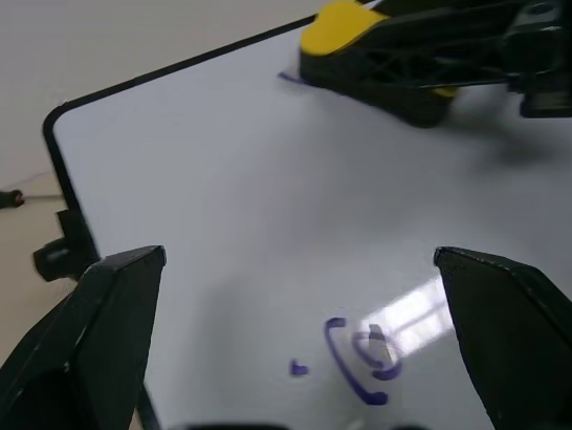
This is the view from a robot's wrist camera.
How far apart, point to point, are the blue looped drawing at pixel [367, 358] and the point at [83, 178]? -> It comes to 133 millimeters.
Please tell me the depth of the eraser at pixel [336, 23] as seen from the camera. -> 178 millimeters from the camera.
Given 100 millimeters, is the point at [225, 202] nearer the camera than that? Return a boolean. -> false
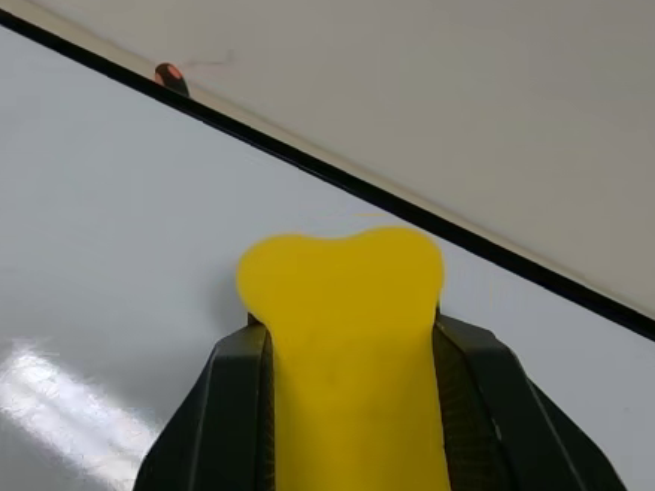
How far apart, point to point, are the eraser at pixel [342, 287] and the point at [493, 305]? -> It comes to 37 millimeters.
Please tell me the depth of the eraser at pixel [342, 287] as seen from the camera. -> 101 millimeters from the camera.
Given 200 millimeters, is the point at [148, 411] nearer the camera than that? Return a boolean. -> true
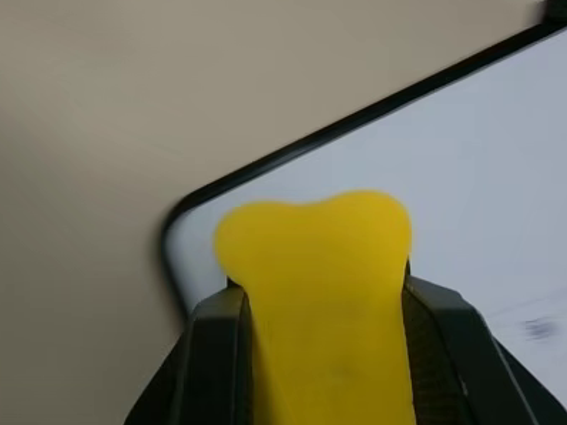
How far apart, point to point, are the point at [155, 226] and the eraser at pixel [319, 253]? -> It comes to 56 millimeters.
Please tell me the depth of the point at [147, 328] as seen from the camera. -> 119 millimeters from the camera.
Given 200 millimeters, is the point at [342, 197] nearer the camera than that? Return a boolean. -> true
